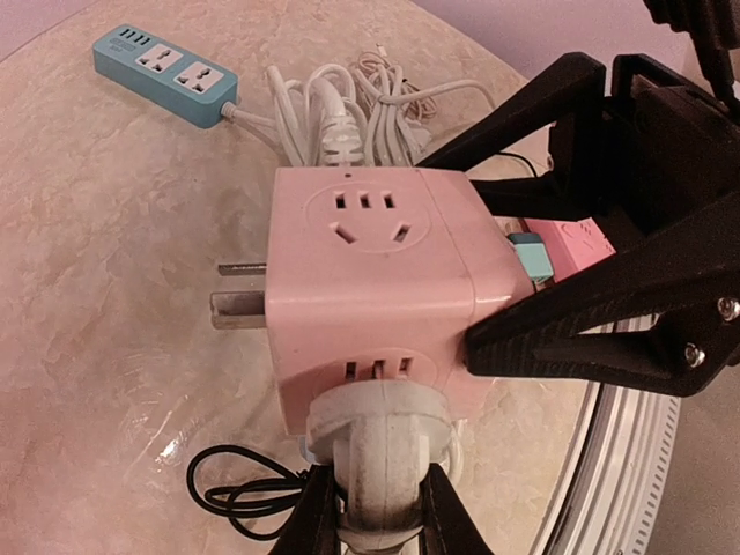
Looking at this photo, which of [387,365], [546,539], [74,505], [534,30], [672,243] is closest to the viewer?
[672,243]

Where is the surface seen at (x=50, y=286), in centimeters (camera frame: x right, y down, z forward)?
(-22.9, 0.6, 22.9)

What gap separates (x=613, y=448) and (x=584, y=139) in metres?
0.347

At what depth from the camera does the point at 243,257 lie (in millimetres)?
290

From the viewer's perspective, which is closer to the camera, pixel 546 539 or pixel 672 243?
pixel 672 243

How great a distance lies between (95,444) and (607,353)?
0.909 feet

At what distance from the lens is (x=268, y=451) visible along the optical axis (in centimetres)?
24.4

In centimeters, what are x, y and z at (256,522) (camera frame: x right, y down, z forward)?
(-7.4, 15.6, 22.3)

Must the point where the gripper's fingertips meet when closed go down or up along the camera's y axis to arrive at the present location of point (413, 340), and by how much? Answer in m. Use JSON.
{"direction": "up", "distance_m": 0.037}

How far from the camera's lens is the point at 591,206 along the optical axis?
0.147 metres

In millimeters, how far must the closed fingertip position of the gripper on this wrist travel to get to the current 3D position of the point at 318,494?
27

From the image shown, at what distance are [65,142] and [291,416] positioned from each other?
1.089ft

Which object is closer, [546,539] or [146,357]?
[146,357]

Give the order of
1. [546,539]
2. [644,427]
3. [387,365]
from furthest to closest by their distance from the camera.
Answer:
[644,427], [546,539], [387,365]

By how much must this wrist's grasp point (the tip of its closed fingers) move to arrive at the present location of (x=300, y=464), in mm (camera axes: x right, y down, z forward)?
(-48, 72, 154)

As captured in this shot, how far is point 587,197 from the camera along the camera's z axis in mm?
144

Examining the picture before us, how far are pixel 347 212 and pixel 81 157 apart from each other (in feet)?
0.995

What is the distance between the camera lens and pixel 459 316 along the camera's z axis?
0.278ft

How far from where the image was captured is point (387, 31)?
46.8 cm

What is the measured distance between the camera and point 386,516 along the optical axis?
0.235 ft

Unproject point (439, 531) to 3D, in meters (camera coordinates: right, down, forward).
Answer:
(0.012, 0.044, 0.062)

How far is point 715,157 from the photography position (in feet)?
0.249

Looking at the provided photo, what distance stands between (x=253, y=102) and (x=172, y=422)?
11.19 inches

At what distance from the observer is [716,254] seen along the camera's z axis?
6.0cm

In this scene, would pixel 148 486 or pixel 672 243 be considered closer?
pixel 672 243

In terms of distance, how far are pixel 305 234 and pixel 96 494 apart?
0.240m

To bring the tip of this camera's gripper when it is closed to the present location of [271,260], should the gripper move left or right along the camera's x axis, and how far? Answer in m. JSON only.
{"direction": "left", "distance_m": 0.022}
